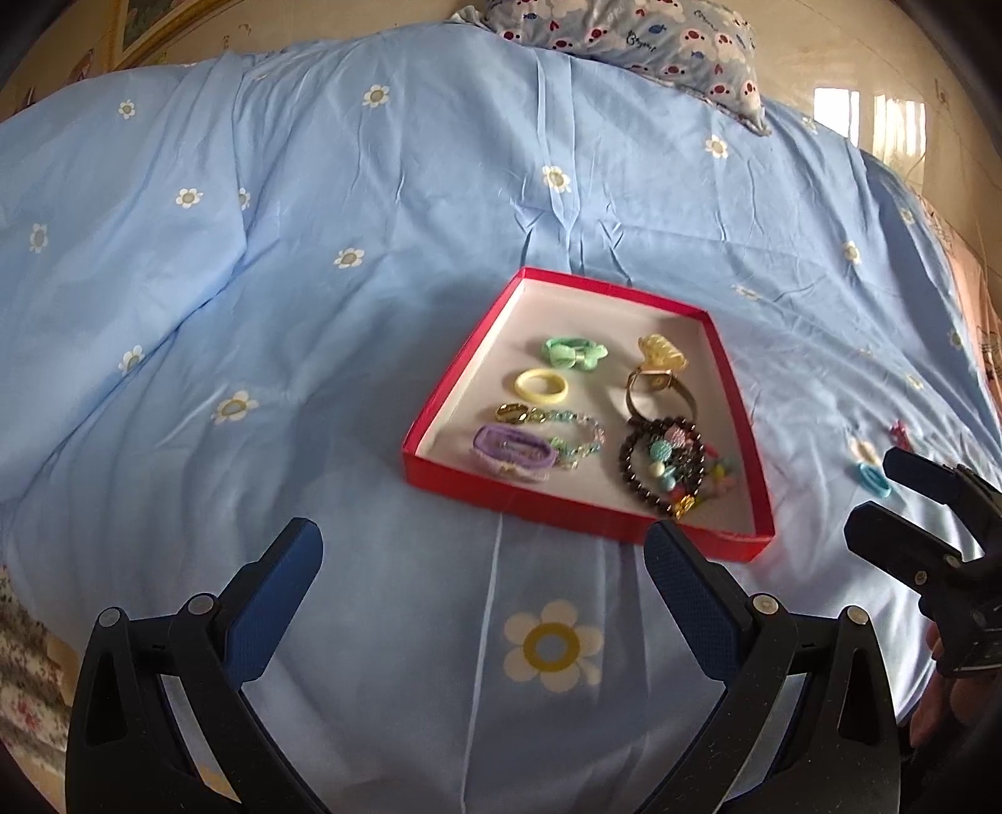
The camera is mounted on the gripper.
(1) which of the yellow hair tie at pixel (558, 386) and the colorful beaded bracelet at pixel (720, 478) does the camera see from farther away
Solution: yellow hair tie
